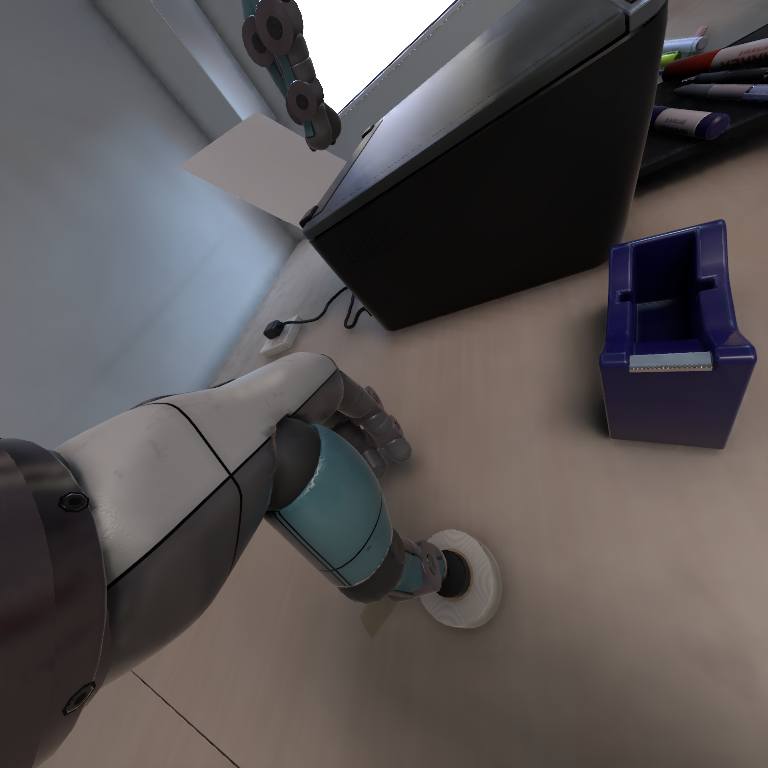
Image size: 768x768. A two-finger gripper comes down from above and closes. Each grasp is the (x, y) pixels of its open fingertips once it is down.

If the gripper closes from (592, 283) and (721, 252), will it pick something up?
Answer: No

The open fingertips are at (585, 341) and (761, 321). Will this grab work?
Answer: Yes

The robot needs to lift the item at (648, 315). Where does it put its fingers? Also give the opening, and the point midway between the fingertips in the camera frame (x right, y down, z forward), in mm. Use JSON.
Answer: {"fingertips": [[587, 339], [760, 325]], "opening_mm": 73, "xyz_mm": [166, -30, 176]}

